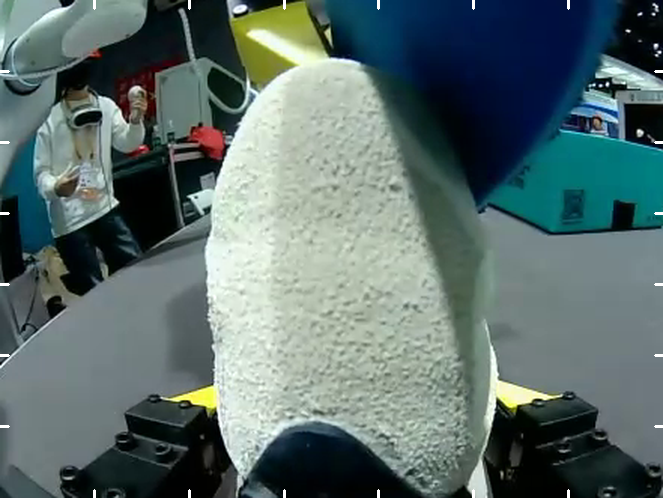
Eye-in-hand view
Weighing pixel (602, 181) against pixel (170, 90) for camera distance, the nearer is pixel (602, 181).
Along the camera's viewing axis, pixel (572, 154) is 31.2 cm out.
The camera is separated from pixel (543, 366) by 13.8 cm.
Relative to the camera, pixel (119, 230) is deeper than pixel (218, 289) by 120.2 cm.
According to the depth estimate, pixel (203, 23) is 392.6 cm from the camera.
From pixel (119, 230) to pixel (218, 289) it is 155.5 cm.
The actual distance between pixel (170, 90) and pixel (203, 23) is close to 125.0 cm.
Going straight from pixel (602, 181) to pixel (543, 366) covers 35.4 cm.
